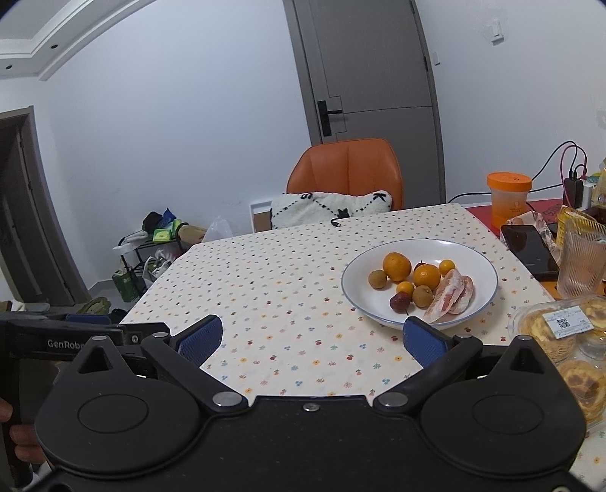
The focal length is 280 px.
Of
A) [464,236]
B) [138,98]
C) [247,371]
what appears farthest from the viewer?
[138,98]

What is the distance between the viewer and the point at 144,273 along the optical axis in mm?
1772

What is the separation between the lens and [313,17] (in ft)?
4.48

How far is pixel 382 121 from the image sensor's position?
5.433 ft

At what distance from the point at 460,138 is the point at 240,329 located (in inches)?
63.26

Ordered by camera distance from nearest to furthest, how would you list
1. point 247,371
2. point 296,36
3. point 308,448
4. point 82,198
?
point 308,448
point 247,371
point 296,36
point 82,198

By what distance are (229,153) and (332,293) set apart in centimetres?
166.4

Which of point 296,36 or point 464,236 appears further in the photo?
point 296,36

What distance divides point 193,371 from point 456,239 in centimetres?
51.8

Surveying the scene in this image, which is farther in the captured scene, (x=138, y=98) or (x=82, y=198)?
(x=82, y=198)

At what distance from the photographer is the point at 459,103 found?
4.166 feet

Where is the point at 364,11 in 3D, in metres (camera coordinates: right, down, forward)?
(0.346, -1.560, 1.330)

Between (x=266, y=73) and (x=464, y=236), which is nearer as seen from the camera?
(x=464, y=236)

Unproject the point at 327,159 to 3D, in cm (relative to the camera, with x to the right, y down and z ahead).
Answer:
(6.5, -36.8, 111.2)

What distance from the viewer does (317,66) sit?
1.52 meters

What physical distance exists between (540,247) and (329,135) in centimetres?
156.0

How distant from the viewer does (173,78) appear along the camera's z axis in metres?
1.55

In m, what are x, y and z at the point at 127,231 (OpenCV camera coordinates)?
(-1.577, -0.157, 2.047)

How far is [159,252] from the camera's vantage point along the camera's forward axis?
1840 mm

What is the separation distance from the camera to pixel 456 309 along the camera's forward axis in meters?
0.29

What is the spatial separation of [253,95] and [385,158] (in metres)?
1.14

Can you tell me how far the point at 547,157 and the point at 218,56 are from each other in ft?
6.34

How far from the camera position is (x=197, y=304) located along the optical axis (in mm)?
445
